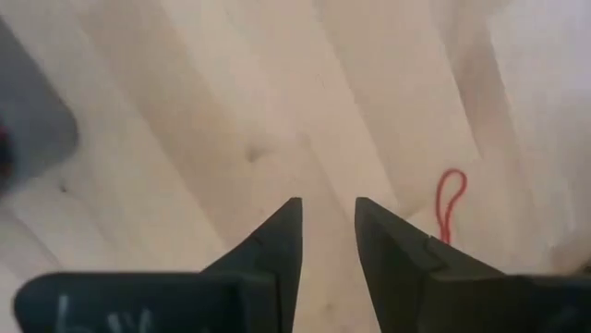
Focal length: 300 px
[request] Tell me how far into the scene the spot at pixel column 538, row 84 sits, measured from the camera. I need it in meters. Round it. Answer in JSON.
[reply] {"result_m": 0.28}
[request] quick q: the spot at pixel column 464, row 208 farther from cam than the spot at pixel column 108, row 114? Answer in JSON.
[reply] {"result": true}
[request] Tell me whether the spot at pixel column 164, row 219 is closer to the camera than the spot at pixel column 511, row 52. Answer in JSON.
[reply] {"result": true}
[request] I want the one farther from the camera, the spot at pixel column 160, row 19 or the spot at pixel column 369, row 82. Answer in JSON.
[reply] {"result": "spot at pixel column 369, row 82"}
